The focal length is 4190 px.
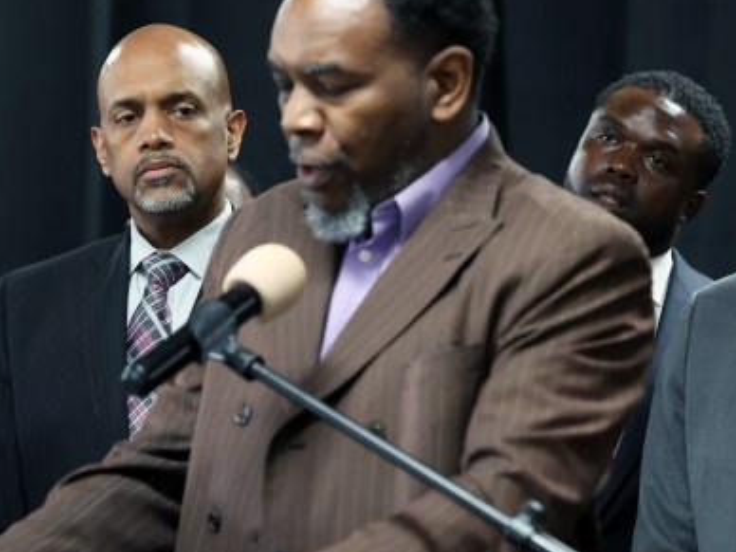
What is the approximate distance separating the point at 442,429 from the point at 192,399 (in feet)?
2.11

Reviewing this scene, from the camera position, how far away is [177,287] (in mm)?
7662

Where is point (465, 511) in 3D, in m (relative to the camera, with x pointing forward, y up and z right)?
(4.44, -0.25, 0.10)

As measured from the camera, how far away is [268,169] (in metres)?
9.63

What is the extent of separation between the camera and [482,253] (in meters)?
4.86

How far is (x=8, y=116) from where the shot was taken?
31.9 feet

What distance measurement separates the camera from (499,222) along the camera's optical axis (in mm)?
4893

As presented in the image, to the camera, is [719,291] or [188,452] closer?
[188,452]

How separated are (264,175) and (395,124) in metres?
4.72

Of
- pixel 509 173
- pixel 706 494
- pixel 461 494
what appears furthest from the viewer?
pixel 706 494

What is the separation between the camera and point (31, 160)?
977 cm

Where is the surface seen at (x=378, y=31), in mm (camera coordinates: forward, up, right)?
(4873, 285, 12)

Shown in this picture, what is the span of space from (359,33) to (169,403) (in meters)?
0.69

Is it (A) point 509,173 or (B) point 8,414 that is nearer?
(A) point 509,173

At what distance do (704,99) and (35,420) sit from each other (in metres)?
1.80

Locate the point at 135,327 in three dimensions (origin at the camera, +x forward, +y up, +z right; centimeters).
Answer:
(757, -9, -42)

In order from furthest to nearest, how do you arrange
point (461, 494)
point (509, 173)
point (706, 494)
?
point (706, 494)
point (509, 173)
point (461, 494)

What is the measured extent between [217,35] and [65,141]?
0.44 m

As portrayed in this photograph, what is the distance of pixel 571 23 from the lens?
941 cm

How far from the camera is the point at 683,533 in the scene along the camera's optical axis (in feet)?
22.0

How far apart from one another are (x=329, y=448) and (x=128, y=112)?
3.19 meters

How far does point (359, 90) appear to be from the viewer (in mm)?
4869
